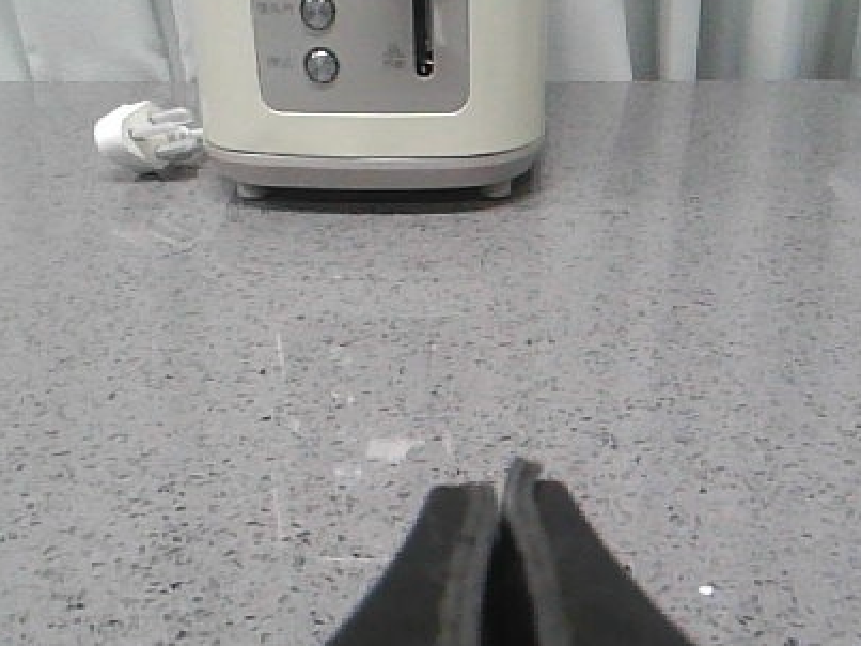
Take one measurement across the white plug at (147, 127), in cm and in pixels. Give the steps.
True size ~ 3.4 cm
Edge pixels: (147, 101), (147, 174)
Size in the image = 174 - 101 = 73 px
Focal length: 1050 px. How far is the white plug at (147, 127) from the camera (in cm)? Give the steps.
Depth = focal length * true size / size in the image = 1050 * 3.4 / 73 = 48.9 cm
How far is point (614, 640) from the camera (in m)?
0.083
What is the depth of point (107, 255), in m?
0.408
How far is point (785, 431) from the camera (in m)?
0.291
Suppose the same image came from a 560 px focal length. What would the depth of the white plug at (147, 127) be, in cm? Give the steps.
Depth = focal length * true size / size in the image = 560 * 3.4 / 73 = 26.1 cm
